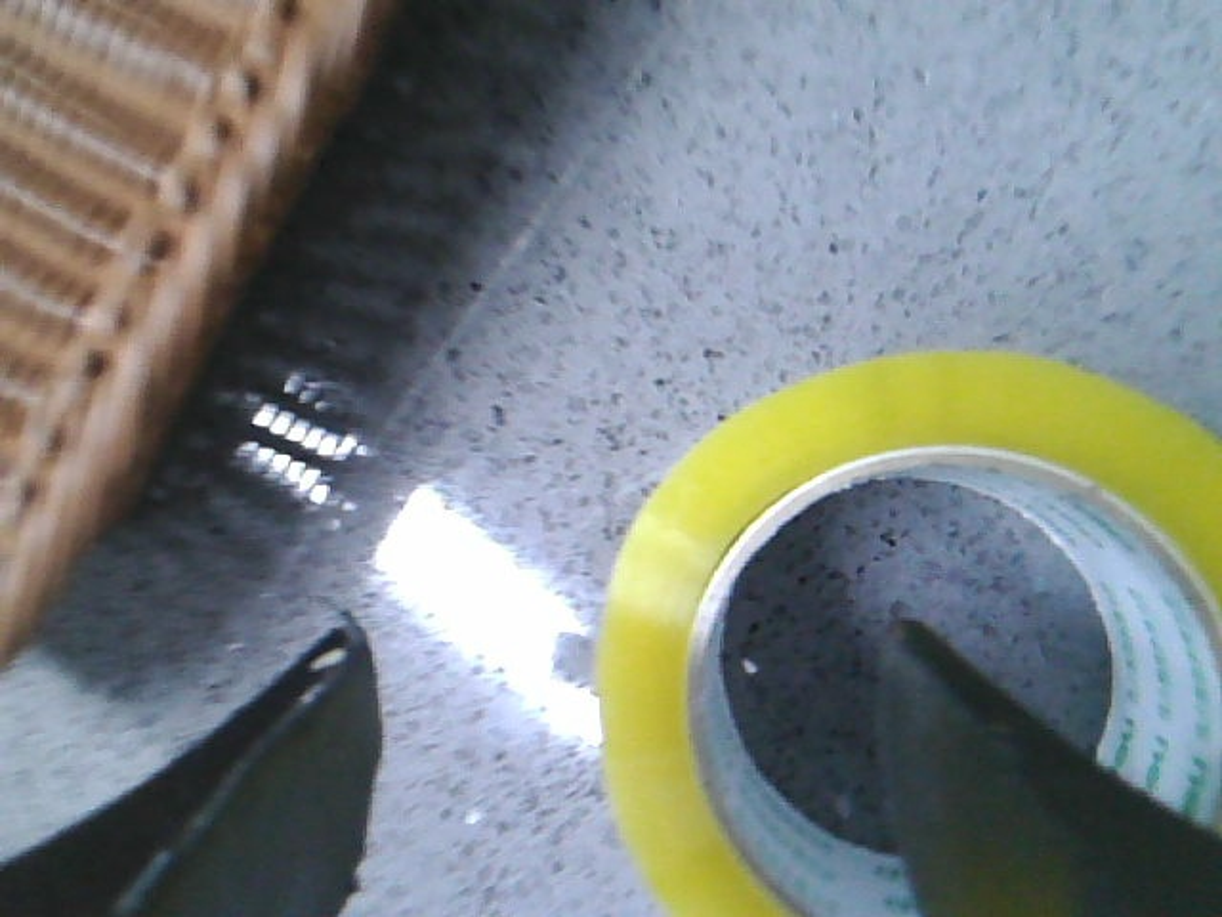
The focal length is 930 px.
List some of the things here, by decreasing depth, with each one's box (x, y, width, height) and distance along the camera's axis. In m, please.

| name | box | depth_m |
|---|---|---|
| brown wicker basket | [0, 0, 391, 661] | 0.204 |
| yellow tape roll | [600, 352, 622, 565] | 0.142 |

